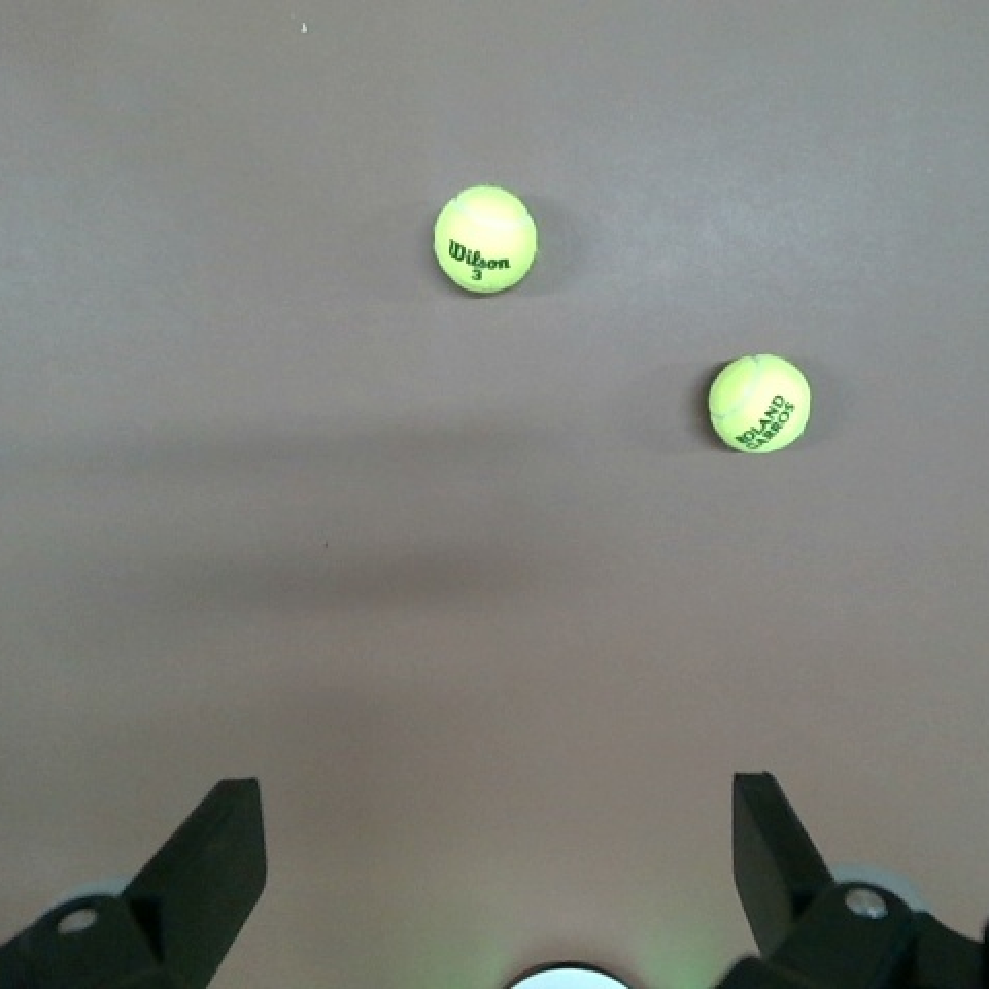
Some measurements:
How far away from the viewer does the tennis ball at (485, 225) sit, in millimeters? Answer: around 505 millimeters
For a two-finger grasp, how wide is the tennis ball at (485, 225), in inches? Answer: around 2.6 inches
